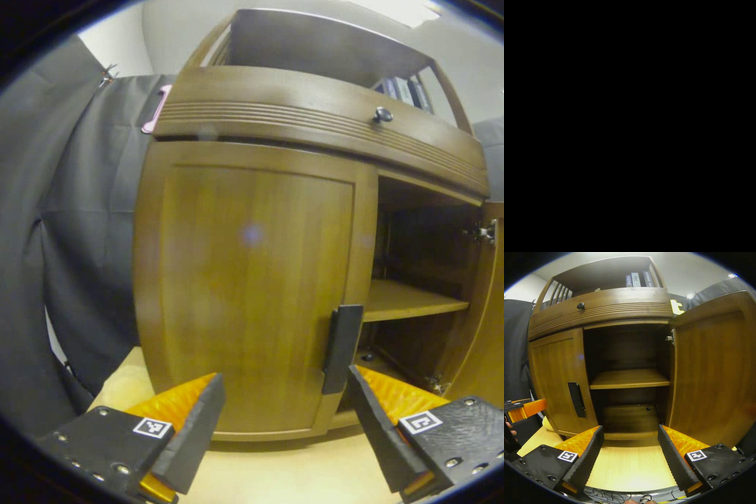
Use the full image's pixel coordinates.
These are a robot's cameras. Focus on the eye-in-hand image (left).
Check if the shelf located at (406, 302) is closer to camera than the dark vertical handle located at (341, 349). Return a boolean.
False
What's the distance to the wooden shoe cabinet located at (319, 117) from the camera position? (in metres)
0.262 m
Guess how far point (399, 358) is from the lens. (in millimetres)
539 mm
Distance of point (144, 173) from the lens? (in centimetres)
25.2 cm
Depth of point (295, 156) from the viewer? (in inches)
10.4 in
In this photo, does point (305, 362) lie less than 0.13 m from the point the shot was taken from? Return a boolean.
False
